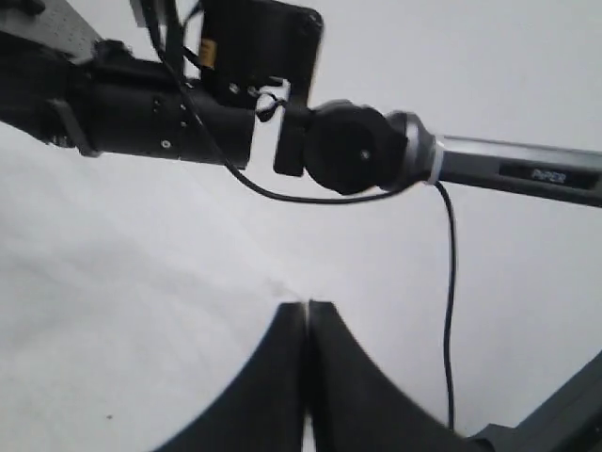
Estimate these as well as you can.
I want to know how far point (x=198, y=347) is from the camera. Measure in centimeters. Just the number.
45.9
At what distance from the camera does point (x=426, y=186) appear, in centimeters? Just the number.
67.9
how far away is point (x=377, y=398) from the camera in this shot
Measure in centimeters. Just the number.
7.4
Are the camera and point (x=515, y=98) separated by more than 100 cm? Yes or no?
no
